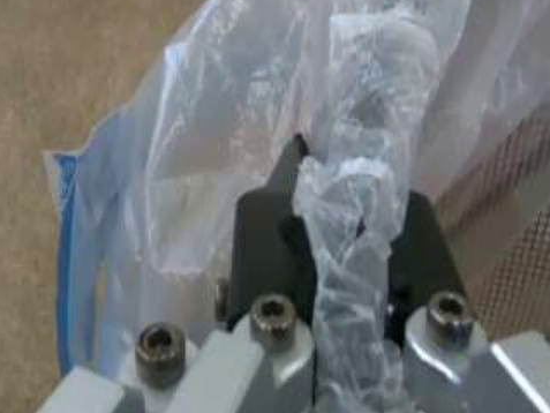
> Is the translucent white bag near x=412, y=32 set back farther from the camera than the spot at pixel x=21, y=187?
Nope
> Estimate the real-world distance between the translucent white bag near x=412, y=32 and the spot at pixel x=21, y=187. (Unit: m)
About 0.546 m
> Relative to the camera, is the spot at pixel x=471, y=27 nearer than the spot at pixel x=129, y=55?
Yep
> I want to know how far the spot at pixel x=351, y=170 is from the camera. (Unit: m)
About 0.106 m
